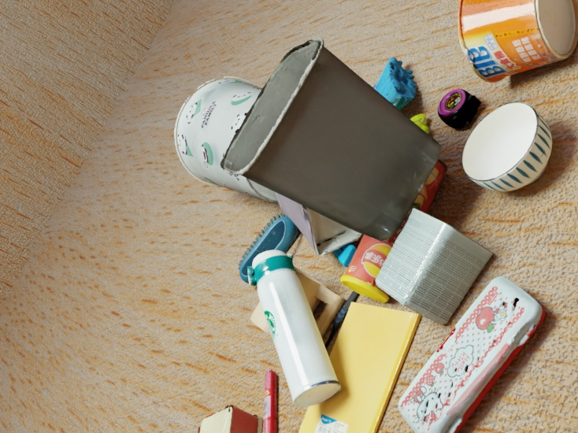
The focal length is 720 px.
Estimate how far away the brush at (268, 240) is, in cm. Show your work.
Opposite edges: (292, 220), (241, 278)
Real span across the view ≈ 13.6 cm
Apparent span = √((292 − 241)² + (278 − 220)²) = 77 px
Depth = focal length × real span ÷ apparent span = 720 × 13.6 ÷ 77 = 127.2 cm
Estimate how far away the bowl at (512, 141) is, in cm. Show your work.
Opposite edges: (463, 147), (552, 146)
Real span across the view ≈ 11.2 cm
Apparent span = √((552 − 463)² + (147 − 146)²) = 89 px
Depth = focal length × real span ÷ apparent span = 720 × 11.2 ÷ 89 = 90.6 cm
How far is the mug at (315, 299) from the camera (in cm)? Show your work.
Opposite edges: (250, 319), (344, 300)
Real span across the view ≈ 14.7 cm
Apparent span = √((344 − 250)² + (319 − 300)²) = 96 px
Depth = focal length × real span ÷ apparent span = 720 × 14.7 ÷ 96 = 110.2 cm
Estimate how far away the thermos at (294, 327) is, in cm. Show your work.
Opposite edges: (265, 251), (319, 402)
Real span across the view ≈ 22.5 cm
Apparent span = √((319 − 265)² + (402 − 251)²) = 160 px
Depth = focal length × real span ÷ apparent span = 720 × 22.5 ÷ 160 = 101.2 cm
